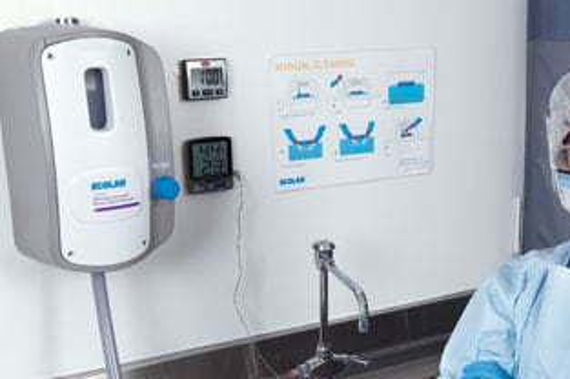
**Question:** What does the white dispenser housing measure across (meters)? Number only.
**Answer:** 0.26

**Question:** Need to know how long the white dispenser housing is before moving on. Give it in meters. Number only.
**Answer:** 0.39

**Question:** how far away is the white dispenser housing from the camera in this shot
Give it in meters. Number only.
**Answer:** 2.05

